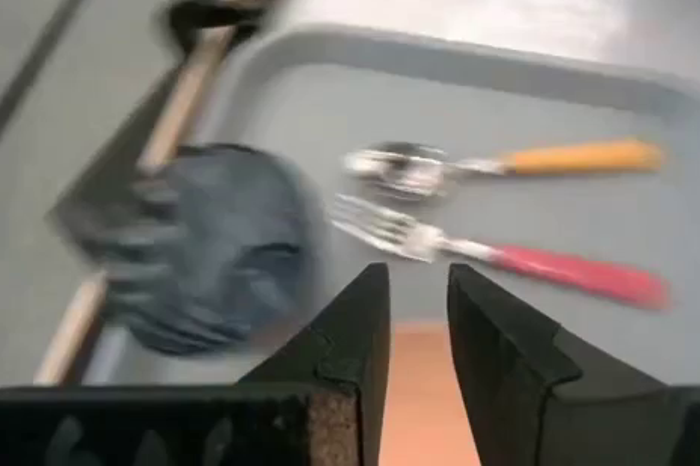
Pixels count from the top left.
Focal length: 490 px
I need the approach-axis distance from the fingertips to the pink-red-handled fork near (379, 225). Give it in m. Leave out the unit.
0.225
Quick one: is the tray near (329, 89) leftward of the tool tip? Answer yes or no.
Yes
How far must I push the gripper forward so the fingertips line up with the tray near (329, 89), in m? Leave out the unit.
0.322
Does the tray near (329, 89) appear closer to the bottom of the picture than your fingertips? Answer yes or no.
No
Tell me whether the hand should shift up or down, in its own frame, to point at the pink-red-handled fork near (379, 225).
down
